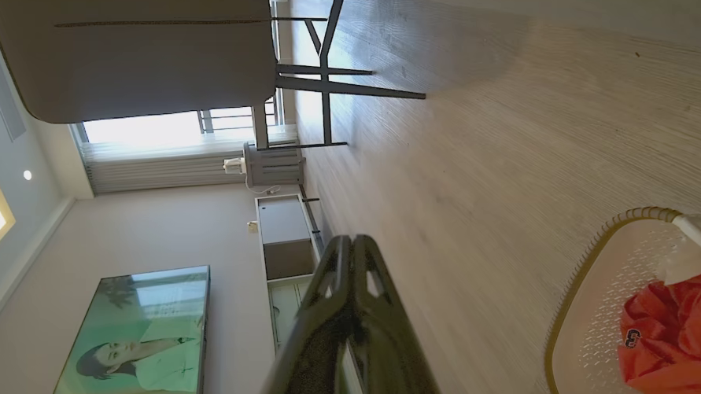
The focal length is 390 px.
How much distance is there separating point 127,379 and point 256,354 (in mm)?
704

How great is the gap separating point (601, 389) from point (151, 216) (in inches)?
154.17

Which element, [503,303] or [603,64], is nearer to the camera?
[603,64]

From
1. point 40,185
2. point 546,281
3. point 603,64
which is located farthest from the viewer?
point 40,185

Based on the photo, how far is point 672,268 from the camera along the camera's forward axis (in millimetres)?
384

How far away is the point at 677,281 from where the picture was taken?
1.276ft

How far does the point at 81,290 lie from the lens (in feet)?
9.276

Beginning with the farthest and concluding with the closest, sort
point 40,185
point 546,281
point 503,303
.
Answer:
point 40,185
point 503,303
point 546,281

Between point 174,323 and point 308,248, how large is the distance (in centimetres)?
97.6

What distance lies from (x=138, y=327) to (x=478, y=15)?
103.45 inches

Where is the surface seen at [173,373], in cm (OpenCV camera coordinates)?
(-99.0, 99.1, 218.5)

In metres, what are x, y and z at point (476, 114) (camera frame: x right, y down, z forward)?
(0.277, -0.182, 0.846)

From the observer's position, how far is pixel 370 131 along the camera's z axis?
1637mm

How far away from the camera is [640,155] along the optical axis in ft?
1.605

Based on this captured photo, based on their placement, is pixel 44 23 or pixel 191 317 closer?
pixel 44 23

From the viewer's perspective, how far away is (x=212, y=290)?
9.347 feet

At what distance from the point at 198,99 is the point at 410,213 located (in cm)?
74.4

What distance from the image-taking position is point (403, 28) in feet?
3.837

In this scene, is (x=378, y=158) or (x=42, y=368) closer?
(x=378, y=158)

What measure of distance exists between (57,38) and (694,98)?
102.9 cm

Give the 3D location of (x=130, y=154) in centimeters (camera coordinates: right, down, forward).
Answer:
(-223.0, -43.0, 388.3)

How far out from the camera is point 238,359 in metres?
2.348

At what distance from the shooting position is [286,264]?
2706mm
